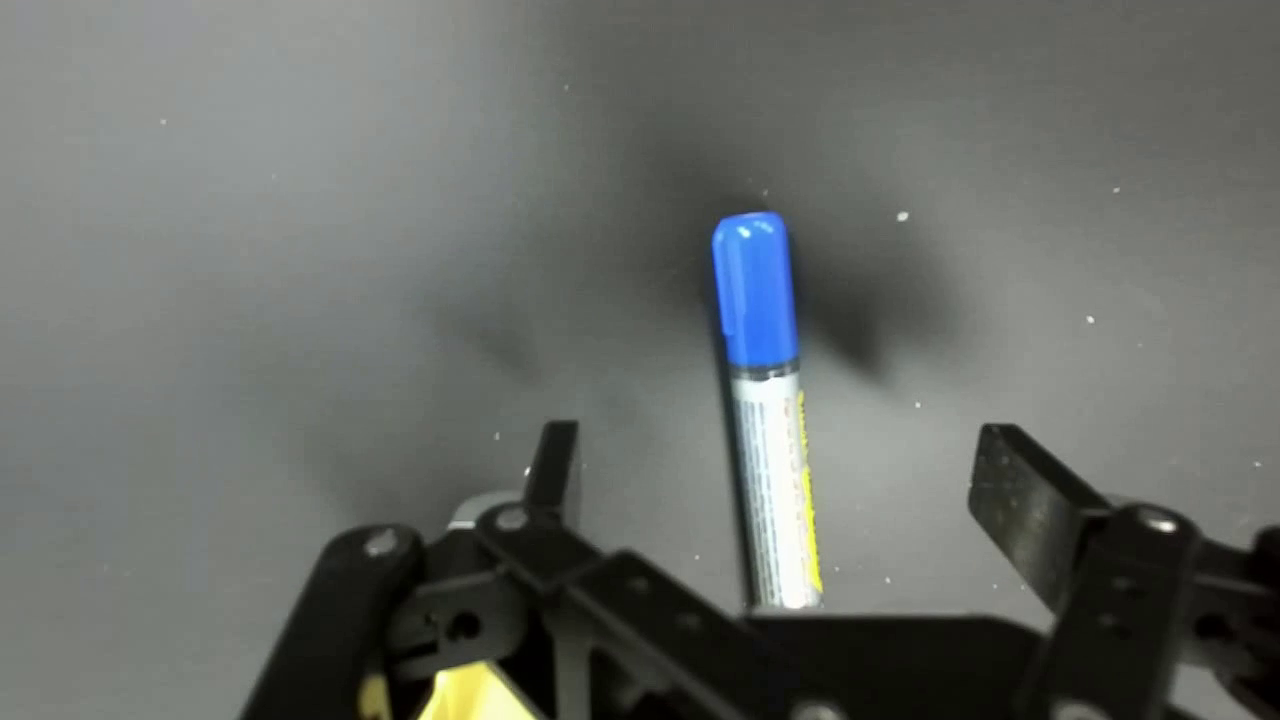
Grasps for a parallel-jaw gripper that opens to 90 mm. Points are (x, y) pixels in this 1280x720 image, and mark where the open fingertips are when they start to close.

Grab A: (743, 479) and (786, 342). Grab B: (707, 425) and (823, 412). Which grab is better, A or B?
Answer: B

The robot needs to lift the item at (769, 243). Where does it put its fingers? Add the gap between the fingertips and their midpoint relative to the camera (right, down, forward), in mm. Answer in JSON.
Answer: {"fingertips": [[691, 423], [838, 402]], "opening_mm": 40, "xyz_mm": [32, 13, 197]}

